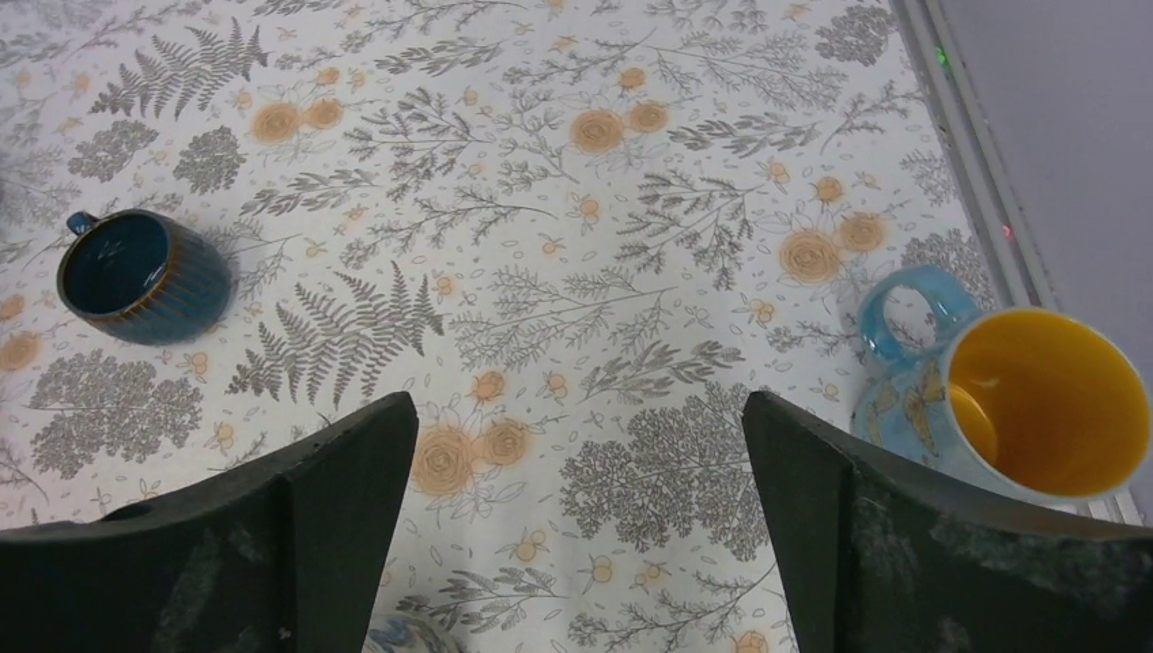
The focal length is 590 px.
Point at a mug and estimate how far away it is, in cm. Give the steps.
Pixel: (121, 252)
Edges: (132, 342), (157, 214)
Span in the image = sqrt((157 - 132)^2 + (342 - 214)^2) = 130 px
Real span ≈ 8.6 cm
Depth = focal length * real span / span in the image = 590 * 8.6 / 130 = 39.0 cm
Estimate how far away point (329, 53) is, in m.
0.494
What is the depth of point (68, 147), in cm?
48.4
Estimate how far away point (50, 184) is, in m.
0.473
